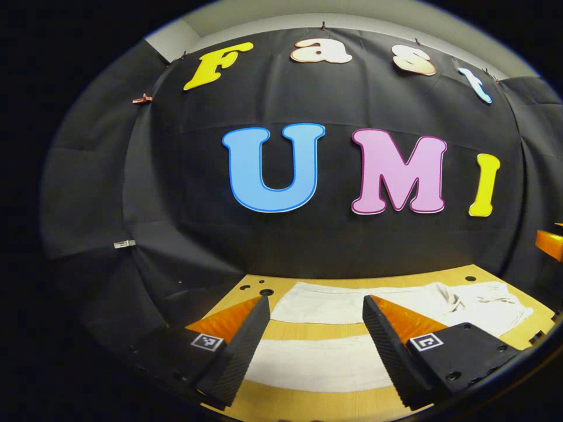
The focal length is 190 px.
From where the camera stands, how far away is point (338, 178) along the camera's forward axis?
53.7 centimetres

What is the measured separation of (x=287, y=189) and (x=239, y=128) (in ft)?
0.957

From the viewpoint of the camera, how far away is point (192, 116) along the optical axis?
23.47 inches

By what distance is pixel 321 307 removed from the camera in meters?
0.506

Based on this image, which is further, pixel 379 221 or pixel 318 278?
pixel 318 278

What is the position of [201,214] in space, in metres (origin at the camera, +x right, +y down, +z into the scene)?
(-0.309, 0.015, 0.675)

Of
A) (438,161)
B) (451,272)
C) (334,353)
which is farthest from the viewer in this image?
(451,272)

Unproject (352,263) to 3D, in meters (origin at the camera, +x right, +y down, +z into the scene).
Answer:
(0.247, 0.215, 0.611)

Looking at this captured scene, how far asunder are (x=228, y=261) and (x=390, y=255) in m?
0.636

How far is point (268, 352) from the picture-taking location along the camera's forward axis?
325mm

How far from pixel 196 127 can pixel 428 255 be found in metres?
1.045

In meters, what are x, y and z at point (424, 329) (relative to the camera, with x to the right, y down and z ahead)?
(0.079, 0.081, 0.063)

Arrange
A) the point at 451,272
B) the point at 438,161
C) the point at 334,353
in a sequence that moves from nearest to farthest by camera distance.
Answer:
the point at 334,353
the point at 438,161
the point at 451,272

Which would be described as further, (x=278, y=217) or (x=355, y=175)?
(x=278, y=217)

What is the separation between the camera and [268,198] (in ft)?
1.928

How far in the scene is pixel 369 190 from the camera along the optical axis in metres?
0.519

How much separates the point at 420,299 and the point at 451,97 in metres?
0.870

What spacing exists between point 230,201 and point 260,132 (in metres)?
0.279

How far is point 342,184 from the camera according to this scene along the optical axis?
538 mm

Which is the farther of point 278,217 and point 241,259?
point 241,259

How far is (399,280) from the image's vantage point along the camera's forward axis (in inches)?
22.52

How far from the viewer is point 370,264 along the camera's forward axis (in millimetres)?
596

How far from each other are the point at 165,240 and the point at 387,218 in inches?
33.54
